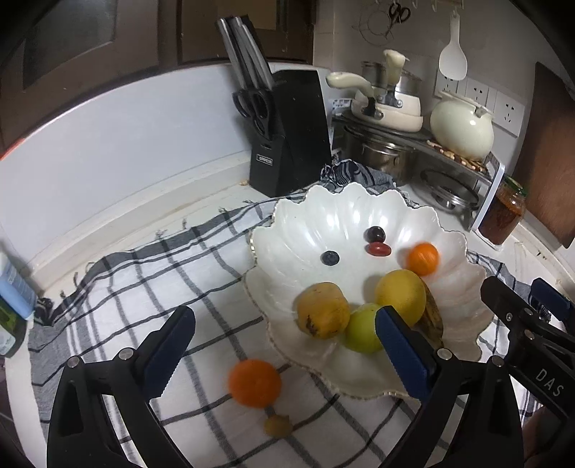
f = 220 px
The camera is separated from the spot at (237,196) by 41 cm.
The camera is separated from the small brownish fruit near (277,425) by 14 cm.
The camera is separated from the checked cloth near (119,288) by 24 cm.
The camera is separated from the yellow-brown fruit near (322,310) by 19 cm.
The camera is separated from the spot at (289,340) by 16 cm.
